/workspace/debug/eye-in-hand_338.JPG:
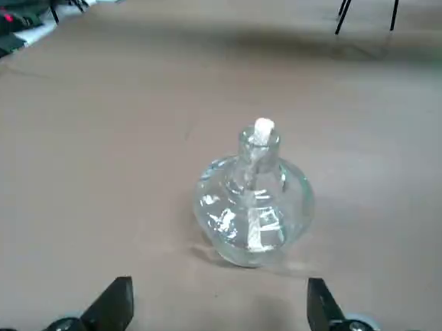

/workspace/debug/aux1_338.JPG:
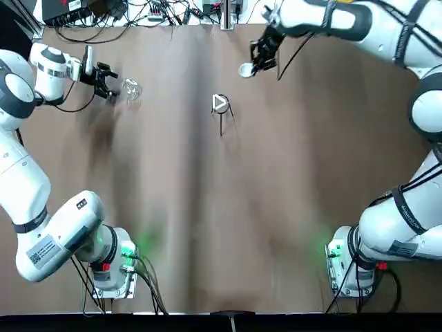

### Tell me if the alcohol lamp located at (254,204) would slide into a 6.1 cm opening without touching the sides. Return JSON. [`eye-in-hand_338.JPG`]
{"estimate": false}

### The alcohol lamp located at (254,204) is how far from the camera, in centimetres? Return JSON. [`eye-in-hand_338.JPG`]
{"estimate_cm": 18.6}

